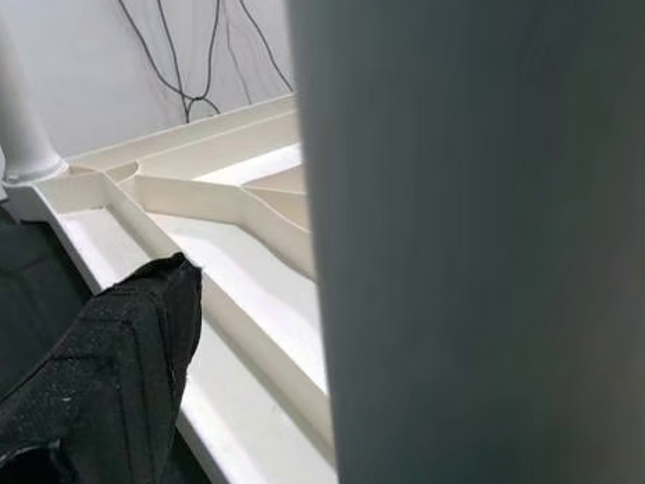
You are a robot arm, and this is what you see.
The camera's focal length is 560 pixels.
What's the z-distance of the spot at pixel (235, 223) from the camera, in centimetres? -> About 40.2 centimeters.
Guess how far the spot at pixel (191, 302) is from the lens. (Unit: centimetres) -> About 9.6 centimeters.
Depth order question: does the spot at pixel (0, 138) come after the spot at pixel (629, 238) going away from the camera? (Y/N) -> Y.
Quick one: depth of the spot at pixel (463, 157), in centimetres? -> About 4.3 centimeters.
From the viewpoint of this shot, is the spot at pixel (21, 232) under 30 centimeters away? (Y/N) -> N.
